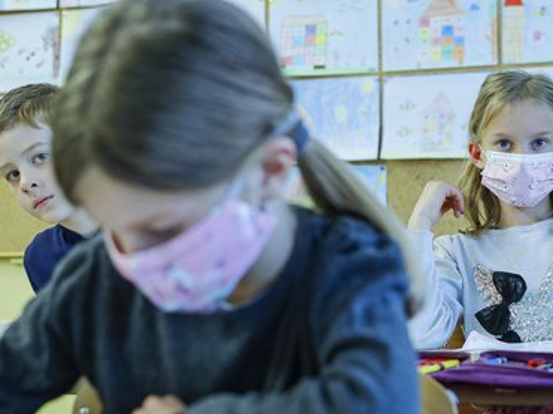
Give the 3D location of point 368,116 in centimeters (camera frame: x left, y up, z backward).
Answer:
(-30, 29, -360)

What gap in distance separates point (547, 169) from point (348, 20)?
144 centimetres

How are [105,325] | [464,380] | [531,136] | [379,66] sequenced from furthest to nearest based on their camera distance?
[379,66] > [531,136] > [464,380] > [105,325]

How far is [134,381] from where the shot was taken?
107 centimetres

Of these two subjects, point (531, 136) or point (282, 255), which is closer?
point (282, 255)

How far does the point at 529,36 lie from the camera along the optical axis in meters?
3.41

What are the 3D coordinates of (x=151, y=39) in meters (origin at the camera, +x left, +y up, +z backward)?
(0.10, 0.14, -0.90)

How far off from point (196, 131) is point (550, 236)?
1.67 metres

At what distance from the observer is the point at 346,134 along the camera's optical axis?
363 cm

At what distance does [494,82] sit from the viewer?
2539mm

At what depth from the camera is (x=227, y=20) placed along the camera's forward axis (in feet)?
3.07

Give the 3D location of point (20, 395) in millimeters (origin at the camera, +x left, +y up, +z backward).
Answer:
(250, -184, -1107)

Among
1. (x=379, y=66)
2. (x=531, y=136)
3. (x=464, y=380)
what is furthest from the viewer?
(x=379, y=66)

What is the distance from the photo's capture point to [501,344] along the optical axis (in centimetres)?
203

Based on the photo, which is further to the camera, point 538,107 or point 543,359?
point 538,107

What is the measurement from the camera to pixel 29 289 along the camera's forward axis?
4064 millimetres

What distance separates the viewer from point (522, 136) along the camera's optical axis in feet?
7.83

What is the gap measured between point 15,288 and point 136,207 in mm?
3264

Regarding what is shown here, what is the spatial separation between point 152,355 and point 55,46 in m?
3.14

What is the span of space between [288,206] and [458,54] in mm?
2531

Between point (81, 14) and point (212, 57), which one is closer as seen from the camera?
point (212, 57)

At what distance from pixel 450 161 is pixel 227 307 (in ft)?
8.45

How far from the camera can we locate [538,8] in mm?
3403
